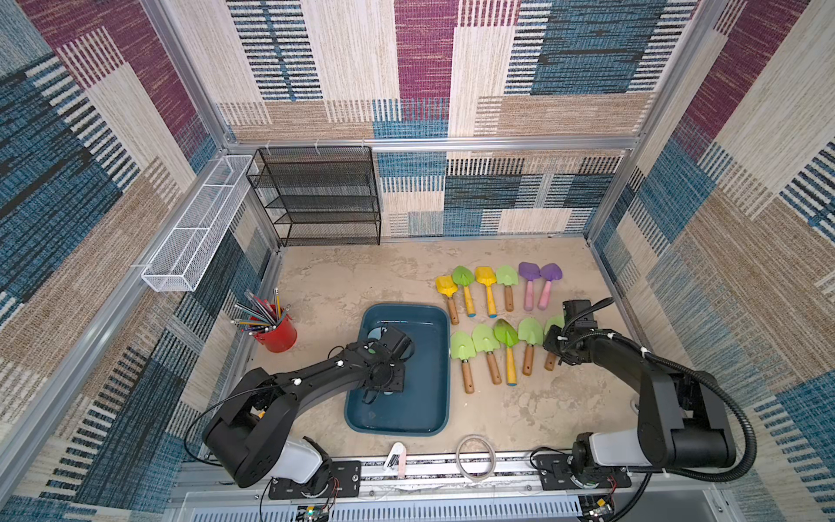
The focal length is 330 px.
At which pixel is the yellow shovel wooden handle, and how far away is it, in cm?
(446, 285), 107.2 cm
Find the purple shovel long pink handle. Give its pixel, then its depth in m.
(530, 272), 1.112 m
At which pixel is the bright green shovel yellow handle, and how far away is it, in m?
(504, 332), 0.962 m
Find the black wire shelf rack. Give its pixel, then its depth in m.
(316, 195), 1.113 m
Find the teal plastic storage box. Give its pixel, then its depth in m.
(415, 409), 0.983 m
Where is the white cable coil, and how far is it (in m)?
(475, 479), 0.741 m
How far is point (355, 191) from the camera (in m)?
1.109
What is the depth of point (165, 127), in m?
0.742
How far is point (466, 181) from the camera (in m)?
1.090
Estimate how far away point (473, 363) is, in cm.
92.4
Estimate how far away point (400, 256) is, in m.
1.184
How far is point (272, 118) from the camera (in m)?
0.900
